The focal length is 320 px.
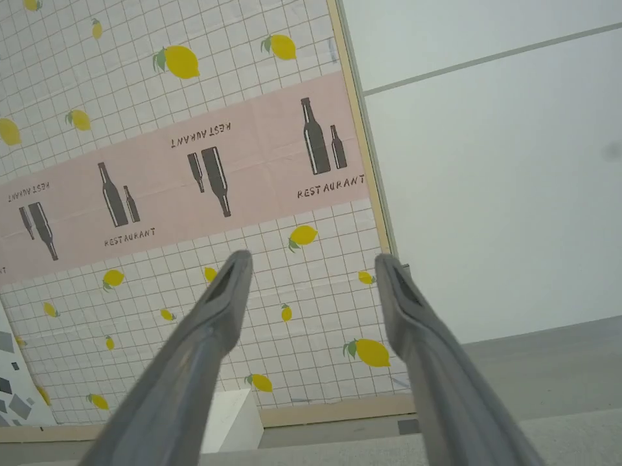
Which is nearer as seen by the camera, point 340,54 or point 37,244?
point 340,54

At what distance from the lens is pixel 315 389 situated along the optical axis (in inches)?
35.94

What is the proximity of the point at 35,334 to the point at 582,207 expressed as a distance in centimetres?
175.2

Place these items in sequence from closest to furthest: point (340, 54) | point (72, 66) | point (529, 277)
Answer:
point (340, 54), point (72, 66), point (529, 277)

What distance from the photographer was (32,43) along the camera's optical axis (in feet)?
2.75

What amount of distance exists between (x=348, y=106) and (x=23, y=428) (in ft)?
5.39

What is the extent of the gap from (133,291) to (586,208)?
133.0cm

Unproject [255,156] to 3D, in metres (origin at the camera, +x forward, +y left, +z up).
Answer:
(0.821, 0.141, 0.197)

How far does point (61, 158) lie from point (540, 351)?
1.55 meters

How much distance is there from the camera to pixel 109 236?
0.92 m

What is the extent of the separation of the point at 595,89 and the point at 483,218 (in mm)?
440

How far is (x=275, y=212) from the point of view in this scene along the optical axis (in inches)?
33.01

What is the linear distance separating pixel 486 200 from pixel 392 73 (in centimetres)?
45.7

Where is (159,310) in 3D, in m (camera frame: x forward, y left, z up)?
(0.942, 0.453, -0.232)

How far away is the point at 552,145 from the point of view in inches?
34.68

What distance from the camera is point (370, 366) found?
0.87 m

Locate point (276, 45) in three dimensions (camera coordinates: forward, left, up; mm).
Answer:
(764, 83, 455)

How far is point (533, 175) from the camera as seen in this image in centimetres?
90.1

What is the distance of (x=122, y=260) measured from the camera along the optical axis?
92.8cm

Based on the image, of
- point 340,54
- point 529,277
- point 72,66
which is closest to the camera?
point 340,54

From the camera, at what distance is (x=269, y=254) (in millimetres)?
861

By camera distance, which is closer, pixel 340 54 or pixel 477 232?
pixel 340 54
